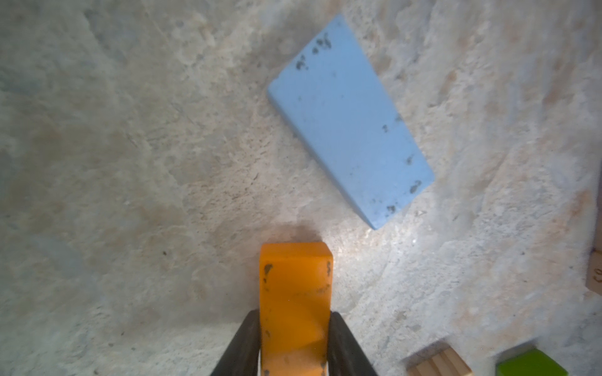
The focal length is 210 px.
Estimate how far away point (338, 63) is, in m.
0.062
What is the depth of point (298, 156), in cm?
8.3
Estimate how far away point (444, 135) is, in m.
0.088
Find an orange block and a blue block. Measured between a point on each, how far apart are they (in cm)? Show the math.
Orange block: at (295, 265), depth ≈ 7.9 cm
Blue block: at (327, 93), depth ≈ 6.4 cm
Gap across the image ≈ 5.4 cm
Depth gap = 7.9 - 6.4 = 1.5 cm
Total distance = √(gap across the image² + depth gap²) = √(5.4² + 1.5²) = 5.6 cm
